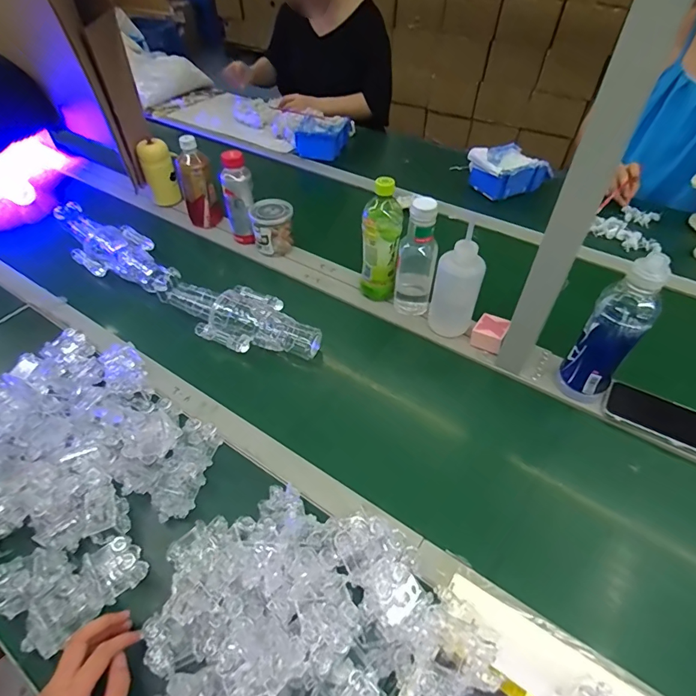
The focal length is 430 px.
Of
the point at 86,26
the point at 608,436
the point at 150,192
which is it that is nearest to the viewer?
the point at 608,436

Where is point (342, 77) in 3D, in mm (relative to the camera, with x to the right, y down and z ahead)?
(-19, -886, 1409)

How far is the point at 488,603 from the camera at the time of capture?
0.465 meters

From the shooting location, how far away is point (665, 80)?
969 mm

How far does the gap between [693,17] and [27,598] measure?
1496 mm

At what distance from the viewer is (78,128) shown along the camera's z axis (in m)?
1.146

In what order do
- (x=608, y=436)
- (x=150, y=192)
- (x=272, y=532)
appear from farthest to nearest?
1. (x=150, y=192)
2. (x=608, y=436)
3. (x=272, y=532)

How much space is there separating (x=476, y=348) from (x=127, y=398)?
0.545 metres

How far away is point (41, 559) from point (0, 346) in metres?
0.489

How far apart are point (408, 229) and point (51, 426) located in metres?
0.564

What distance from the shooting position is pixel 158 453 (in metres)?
0.543

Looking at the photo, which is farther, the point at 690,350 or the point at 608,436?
the point at 690,350

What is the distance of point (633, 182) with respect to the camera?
947mm

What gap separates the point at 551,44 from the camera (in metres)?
2.213

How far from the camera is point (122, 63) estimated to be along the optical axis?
0.877 metres

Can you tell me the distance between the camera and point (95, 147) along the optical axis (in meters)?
1.152

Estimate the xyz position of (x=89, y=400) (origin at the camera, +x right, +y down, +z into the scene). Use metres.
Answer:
(-0.358, 0.073, 0.596)

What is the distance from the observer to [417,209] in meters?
0.641

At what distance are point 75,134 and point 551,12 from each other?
2.268 meters

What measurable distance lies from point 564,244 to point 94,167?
124.6cm

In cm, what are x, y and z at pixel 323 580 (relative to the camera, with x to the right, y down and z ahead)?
(-2.4, 23.0, 42.6)

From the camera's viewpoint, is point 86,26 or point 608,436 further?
point 86,26
